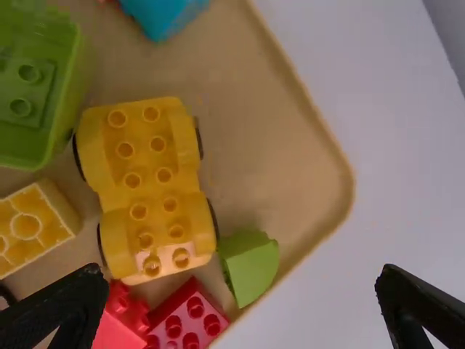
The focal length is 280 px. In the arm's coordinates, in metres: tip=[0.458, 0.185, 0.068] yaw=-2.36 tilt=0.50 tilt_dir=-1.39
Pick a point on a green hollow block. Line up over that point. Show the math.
Green hollow block: at (249, 254)
Going straight down, the gripper lands at: (208, 237)
Offset right in the image ≈ 0.025 m
Offset up in the image ≈ -0.013 m
Image right, in the arm's axes = (cos(yaw), sin(yaw)) = (cos(-2.36), sin(-2.36)) = (-0.710, -0.704)
Image up, in the arm's axes = (-sin(yaw), cos(yaw)) = (0.704, -0.710)
Move = offset right × image right + offset up × image up = 0.025 × (-0.710, -0.704) + (-0.013) × (0.704, -0.710) = (-0.027, -0.008) m
Goal = tip + move = (0.458, 0.185) + (-0.027, -0.008) = (0.431, 0.177) m
Distance to move = √((-0.027)² + (-0.008)²) = 0.028 m
Lined up before moving (within 0.02 m)? 0.028 ≥ 0.02, so no
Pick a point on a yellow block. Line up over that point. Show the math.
Yellow block: at (39, 219)
Going straight down, the gripper lands at: (208, 237)
Offset right in the image ≈ -0.081 m
Offset up in the image ≈ 0.012 m
Image right, in the arm's axes = (cos(yaw), sin(yaw)) = (cos(-2.36), sin(-2.36)) = (-0.710, -0.704)
Image up, in the arm's axes = (-sin(yaw), cos(yaw)) = (0.704, -0.710)
Move = offset right × image right + offset up × image up = -0.081 × (-0.710, -0.704) + 0.012 × (0.704, -0.710) = (0.066, 0.049) m
Goal = tip + move = (0.458, 0.185) + (0.066, 0.049) = (0.524, 0.234) m
Distance to move = √(0.066² + 0.049²) = 0.082 m
Lined up before moving (within 0.02 m)? 0.082 ≥ 0.02, so no
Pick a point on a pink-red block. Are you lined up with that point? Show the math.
Pink-red block: at (189, 319)
Going straight down, the gripper lands at: (208, 237)
Offset right in the image ≈ -0.008 m
Offset up in the image ≈ -0.054 m
Image right, in the arm's axes = (cos(yaw), sin(yaw)) = (cos(-2.36), sin(-2.36)) = (-0.710, -0.704)
Image up, in the arm's axes = (-sin(yaw), cos(yaw)) = (0.704, -0.710)
Move = offset right × image right + offset up × image up = -0.008 × (-0.710, -0.704) + (-0.054) × (0.704, -0.710) = (-0.032, 0.044) m
Goal = tip + move = (0.458, 0.185) + (-0.032, 0.044) = (0.426, 0.229) m
Distance to move = √((-0.032)² + 0.044²) = 0.054 m
Lined up (within 0.02 m)? 0.054 ≥ 0.02, so no
